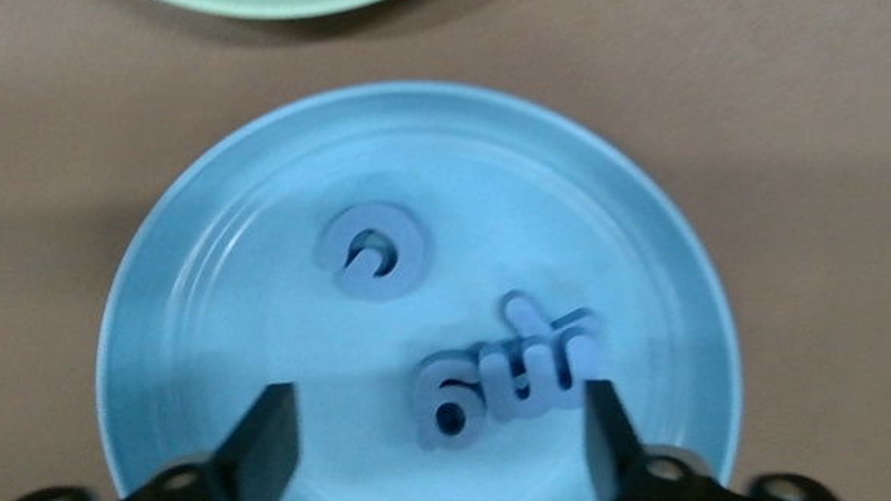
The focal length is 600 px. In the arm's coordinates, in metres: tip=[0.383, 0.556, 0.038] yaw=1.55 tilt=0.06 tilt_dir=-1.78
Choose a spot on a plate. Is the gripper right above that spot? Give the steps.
Plate: at (225, 306)
Where the gripper would land: (455, 340)
Error right in the picture ≈ -0.079 m
Error up in the picture ≈ 0.013 m
Picture right, in the arm's axes = (cos(yaw), sin(yaw)) = (cos(1.55), sin(1.55)) = (0.021, 1.000)
Picture up, in the arm's axes = (-sin(yaw), cos(yaw)) = (-1.000, 0.021)
Move = error right × picture right + error up × picture up = -0.079 × (0.021, 1.000) + 0.013 × (-1.000, 0.021) = (-0.015, -0.079) m
Target = tip + move = (0.383, 0.556) + (-0.015, -0.079) = (0.368, 0.477) m
Length of the move = √((-0.015)² + (-0.079)²) = 0.080 m
Lined up (within 0.02 m)? 0.080 ≥ 0.02, so no
